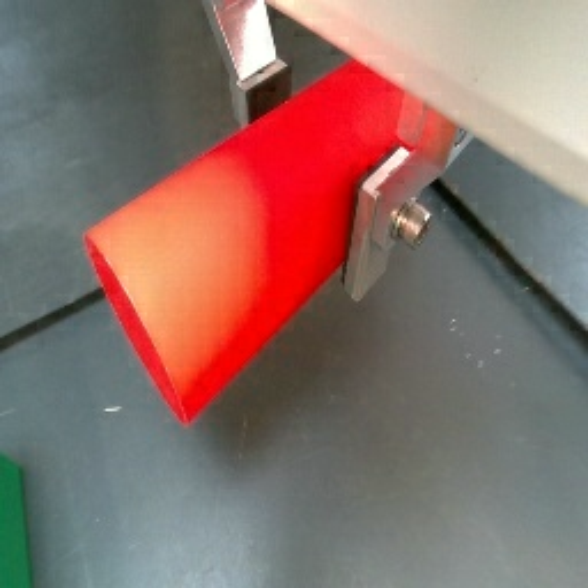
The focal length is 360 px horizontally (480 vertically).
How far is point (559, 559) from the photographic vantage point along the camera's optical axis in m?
0.15

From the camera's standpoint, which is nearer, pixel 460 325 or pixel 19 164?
pixel 19 164

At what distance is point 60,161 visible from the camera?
182mm

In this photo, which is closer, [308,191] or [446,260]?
[308,191]

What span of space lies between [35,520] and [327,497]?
0.12 metres

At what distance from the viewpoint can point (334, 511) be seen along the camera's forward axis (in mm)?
156

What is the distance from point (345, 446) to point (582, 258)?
152 mm

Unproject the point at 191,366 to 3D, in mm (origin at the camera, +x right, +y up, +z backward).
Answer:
(-26, -15, -100)

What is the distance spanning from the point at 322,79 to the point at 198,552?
15.5 centimetres

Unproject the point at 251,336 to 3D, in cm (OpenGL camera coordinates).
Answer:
(-1.1, -0.9, -11.4)

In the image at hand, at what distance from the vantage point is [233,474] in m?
0.16

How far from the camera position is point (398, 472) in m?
0.16

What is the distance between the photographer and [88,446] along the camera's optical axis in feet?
0.54

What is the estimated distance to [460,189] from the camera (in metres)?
0.23

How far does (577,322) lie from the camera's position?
19.4 centimetres

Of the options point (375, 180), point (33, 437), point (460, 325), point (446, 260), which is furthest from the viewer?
point (446, 260)

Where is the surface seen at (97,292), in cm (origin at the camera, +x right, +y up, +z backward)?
(-10.7, 0.2, -20.1)

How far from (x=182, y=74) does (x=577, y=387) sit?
0.25 metres

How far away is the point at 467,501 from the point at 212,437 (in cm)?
11.7

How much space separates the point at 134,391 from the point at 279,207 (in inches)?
4.43

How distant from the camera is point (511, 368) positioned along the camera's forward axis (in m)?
0.19

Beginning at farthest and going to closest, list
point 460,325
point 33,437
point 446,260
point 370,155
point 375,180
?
point 446,260
point 460,325
point 33,437
point 370,155
point 375,180

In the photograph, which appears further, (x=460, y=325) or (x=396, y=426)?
(x=460, y=325)
